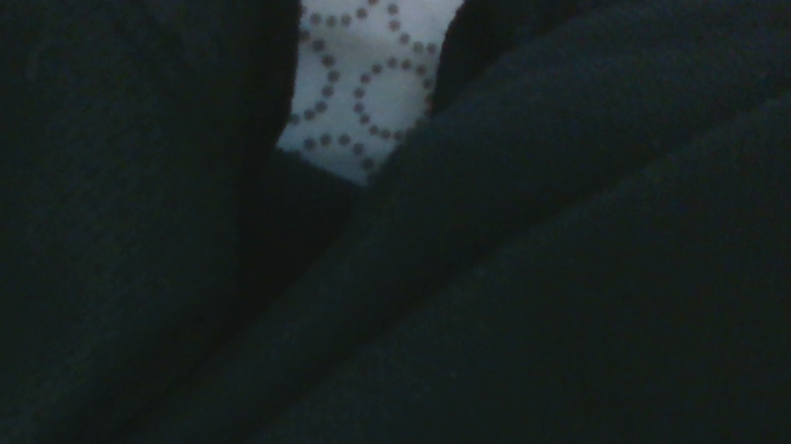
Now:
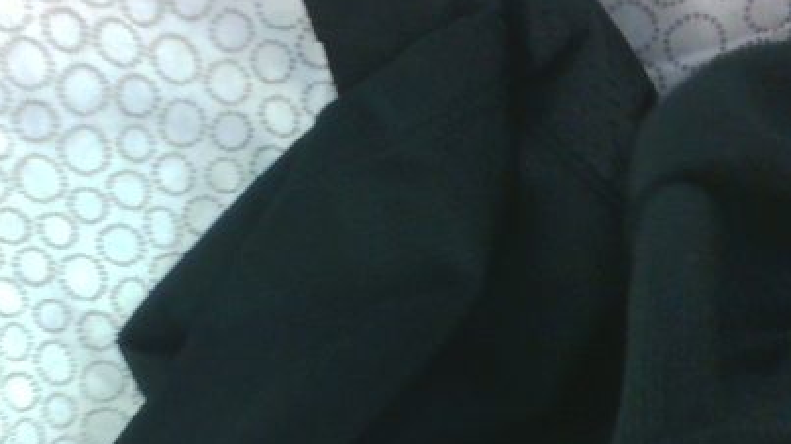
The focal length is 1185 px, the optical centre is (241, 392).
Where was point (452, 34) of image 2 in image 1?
out of view
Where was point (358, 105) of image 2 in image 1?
out of view
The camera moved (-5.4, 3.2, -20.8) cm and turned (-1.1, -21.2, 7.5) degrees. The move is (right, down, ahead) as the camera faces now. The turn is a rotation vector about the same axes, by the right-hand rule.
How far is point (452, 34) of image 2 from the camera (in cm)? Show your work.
Same point in image 1: out of view, so can't triangulate
Depth ≈ 31.1 cm
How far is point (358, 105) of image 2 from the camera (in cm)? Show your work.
Same point in image 1: out of view, so can't triangulate
Depth ≈ 32.3 cm
